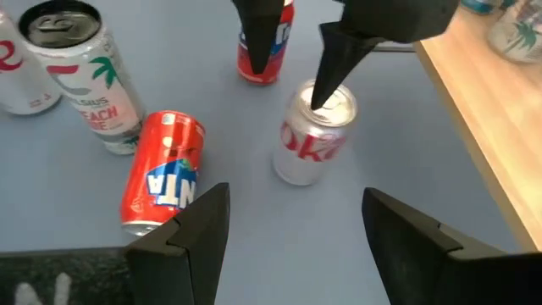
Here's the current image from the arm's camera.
Splitting the image with a vertical line between the tall white can seen at column 29, row 89 and the Diet Coke can seen at column 313, row 128, is the Diet Coke can seen at column 313, row 128 in the left or right part? Answer: Right
Would a rule saying the gripper must be to the left of the tall white can seen at column 29, row 89, in the camera's view, be satisfied? Answer: No
From the camera's view, which side of the red soda can seen at column 161, row 186 should I push, right or left, to slide it toward the Diet Coke can seen at column 313, row 128? Answer: Left
